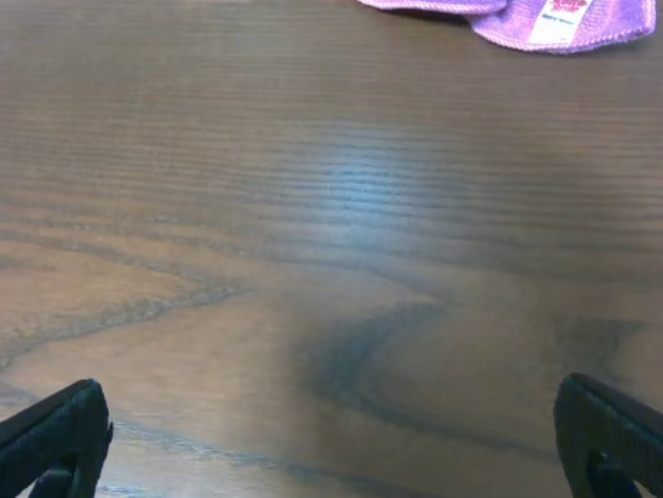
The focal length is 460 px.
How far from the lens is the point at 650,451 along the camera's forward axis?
6.7 centimetres

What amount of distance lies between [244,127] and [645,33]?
20.1cm

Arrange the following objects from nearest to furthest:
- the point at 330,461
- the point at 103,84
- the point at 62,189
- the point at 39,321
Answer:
the point at 330,461 → the point at 39,321 → the point at 62,189 → the point at 103,84

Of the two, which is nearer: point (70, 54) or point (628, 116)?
point (628, 116)

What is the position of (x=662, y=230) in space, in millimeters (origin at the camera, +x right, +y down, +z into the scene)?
(142, -8, 199)

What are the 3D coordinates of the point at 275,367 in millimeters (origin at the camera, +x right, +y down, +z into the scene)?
(-22, 46, 178)

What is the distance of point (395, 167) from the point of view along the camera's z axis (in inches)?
8.55

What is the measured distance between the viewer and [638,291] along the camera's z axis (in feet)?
0.616

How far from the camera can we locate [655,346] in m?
0.178

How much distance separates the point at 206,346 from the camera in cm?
18.3

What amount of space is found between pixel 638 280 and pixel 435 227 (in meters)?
0.084

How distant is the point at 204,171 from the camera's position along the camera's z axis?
21.9 cm

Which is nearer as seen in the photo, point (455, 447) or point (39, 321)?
point (455, 447)

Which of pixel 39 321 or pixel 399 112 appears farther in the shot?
pixel 399 112

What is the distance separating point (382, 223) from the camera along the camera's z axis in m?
0.205

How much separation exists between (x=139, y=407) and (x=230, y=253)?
7.0 centimetres

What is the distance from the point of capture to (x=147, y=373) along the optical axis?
0.586 ft

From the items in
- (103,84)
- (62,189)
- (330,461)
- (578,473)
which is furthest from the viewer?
(103,84)

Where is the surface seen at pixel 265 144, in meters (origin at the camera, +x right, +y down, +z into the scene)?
(-0.032, -0.051, 0.225)

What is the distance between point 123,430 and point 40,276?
0.080m

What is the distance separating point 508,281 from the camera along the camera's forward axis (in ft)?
0.627

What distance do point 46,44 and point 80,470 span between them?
0.263 metres

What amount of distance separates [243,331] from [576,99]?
0.648 ft
